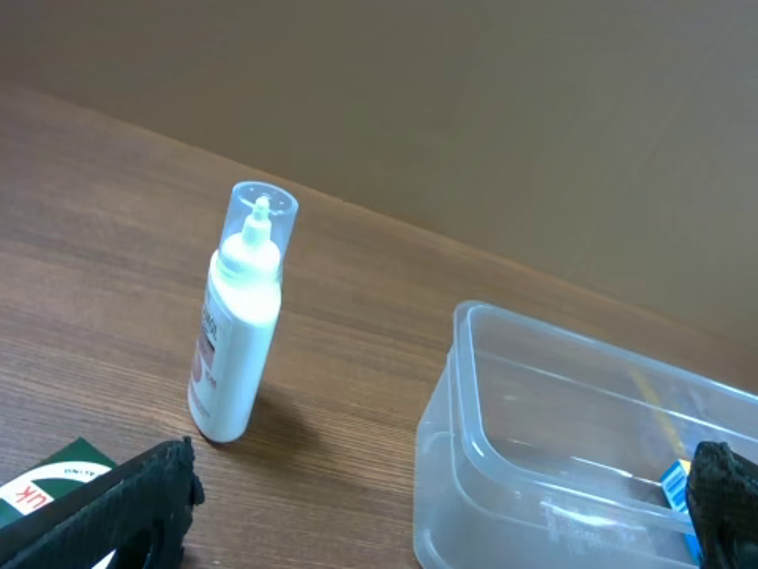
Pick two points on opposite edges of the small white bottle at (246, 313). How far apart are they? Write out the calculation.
Physical size ~ 3.4 cm
Edges: (204, 305), (277, 319)
Apparent size = sqrt((277 - 204)**2 + (319 - 305)**2) = 74 px
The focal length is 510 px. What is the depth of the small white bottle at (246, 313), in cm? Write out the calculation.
Depth = focal length * physical size / apparent size = 510 * 3.4 / 74 = 23.4 cm
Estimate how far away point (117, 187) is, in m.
0.444
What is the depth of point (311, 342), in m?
0.380
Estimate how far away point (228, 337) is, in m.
0.240
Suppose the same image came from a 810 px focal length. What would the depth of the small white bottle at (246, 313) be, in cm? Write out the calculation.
Depth = focal length * physical size / apparent size = 810 * 3.4 / 74 = 37.2 cm
